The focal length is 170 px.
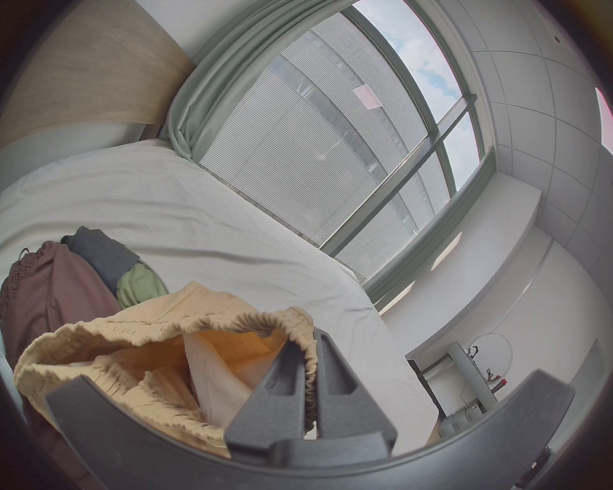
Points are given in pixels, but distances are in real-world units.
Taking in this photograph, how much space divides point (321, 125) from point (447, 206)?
5.381 feet

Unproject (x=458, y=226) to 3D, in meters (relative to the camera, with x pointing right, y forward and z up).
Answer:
(2.010, 1.688, 0.248)

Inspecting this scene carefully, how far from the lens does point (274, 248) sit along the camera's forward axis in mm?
804

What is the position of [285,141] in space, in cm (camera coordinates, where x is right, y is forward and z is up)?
(-14.2, 103.9, 72.1)

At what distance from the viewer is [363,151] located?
1.215 metres

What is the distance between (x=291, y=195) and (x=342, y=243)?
62.2 centimetres

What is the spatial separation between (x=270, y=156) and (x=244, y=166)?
197mm

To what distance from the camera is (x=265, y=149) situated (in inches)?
40.61

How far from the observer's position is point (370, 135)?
1151mm

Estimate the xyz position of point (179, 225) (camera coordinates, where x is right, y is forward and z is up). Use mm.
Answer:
(-383, 424, 59)

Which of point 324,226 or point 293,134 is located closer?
point 293,134

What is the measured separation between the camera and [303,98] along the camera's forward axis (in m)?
0.898

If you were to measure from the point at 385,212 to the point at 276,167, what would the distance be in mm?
1061

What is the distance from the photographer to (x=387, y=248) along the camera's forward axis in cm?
172.0

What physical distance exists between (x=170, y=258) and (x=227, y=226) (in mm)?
316

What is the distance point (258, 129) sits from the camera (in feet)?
3.104

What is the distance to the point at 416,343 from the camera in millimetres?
1467

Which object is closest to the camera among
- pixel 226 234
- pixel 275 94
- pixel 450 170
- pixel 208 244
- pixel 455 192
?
pixel 208 244

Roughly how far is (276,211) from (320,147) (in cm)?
59.6

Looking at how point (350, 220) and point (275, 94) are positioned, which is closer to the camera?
point (275, 94)

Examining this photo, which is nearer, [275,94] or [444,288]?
[275,94]

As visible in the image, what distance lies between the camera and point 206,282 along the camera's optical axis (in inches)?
14.50

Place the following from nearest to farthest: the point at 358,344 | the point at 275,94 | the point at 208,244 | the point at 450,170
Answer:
1. the point at 208,244
2. the point at 358,344
3. the point at 275,94
4. the point at 450,170
